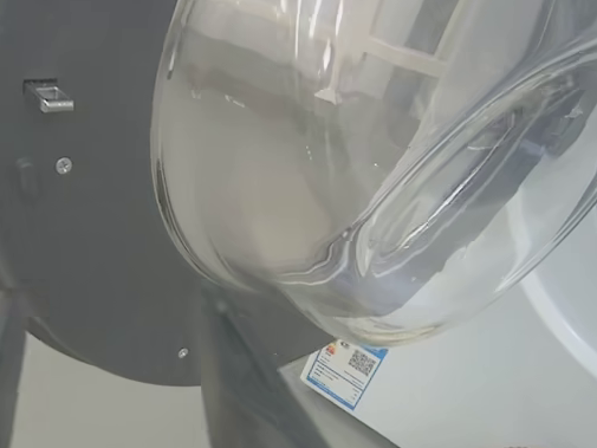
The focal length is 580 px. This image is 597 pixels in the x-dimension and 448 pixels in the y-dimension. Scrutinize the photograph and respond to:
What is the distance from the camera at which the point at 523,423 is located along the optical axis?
2.079 ft

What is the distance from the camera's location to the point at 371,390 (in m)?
0.706

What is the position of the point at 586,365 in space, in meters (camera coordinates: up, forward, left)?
(-0.121, 0.586, -0.240)

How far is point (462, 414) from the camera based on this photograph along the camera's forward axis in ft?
2.170

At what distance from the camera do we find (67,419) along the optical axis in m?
0.606

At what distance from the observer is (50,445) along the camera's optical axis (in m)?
0.574

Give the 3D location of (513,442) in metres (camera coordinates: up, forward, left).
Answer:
(-0.212, 0.646, -0.201)

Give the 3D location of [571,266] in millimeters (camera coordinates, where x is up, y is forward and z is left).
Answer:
(-35, 574, -224)

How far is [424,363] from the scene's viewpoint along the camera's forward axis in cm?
66.0

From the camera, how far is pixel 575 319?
1.936 feet

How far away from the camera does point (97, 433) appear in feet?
1.990

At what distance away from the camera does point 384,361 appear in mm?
680
